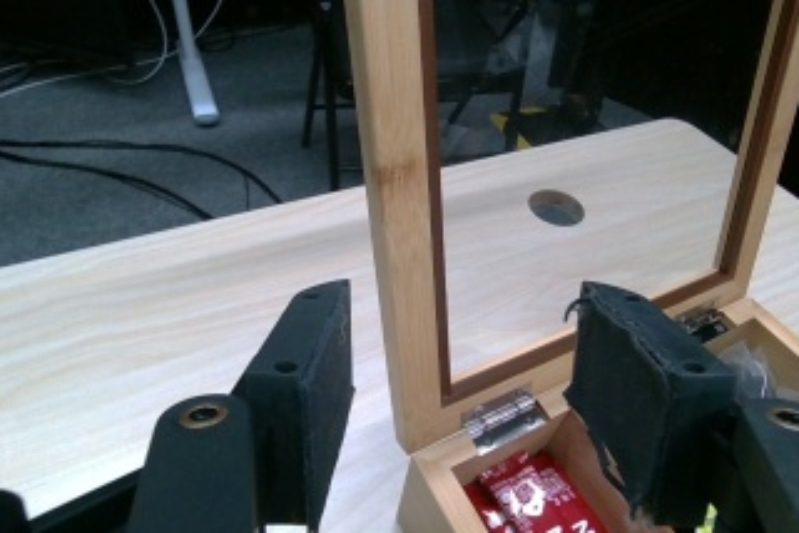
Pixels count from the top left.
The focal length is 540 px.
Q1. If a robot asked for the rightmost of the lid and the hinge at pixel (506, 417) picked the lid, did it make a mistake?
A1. no

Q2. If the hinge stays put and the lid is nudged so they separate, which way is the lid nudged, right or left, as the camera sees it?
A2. right

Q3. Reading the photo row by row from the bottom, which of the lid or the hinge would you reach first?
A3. the hinge

